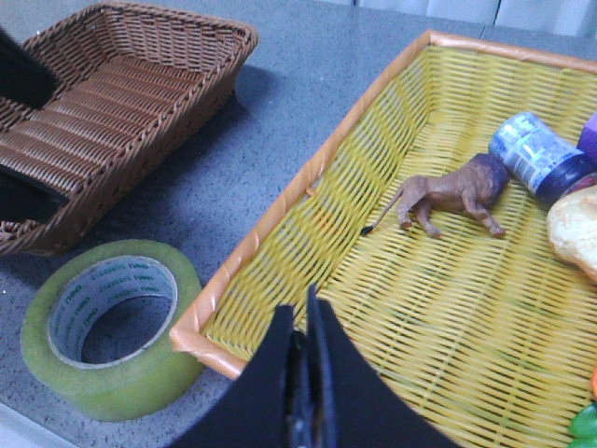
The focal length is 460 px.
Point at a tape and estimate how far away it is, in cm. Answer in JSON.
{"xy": [131, 386], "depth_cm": 26.6}
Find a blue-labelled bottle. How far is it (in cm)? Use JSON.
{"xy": [550, 165], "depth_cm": 35.7}
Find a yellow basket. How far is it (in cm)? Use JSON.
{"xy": [473, 322], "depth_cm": 31.5}
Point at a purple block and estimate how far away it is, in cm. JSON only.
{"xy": [588, 142], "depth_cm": 36.2}
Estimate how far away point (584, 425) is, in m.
0.253
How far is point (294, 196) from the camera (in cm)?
32.9
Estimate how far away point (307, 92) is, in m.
0.529
